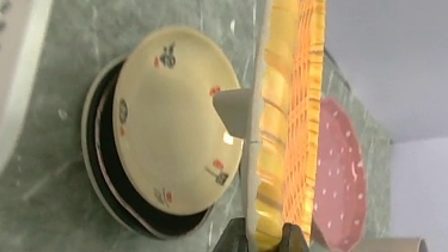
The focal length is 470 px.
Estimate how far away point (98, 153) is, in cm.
31.4
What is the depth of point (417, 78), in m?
0.822
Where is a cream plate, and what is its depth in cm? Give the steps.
Pixel: (178, 154)
Opposite edges: (171, 26), (182, 214)
Size in the image = √((182 - 171)² + (214 - 26)²) = 188 px
Physical size ≈ 14.9 cm
Depth = focal length × physical size / size in the image = 470 × 14.9 / 188 = 37.2 cm
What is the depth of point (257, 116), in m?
0.114
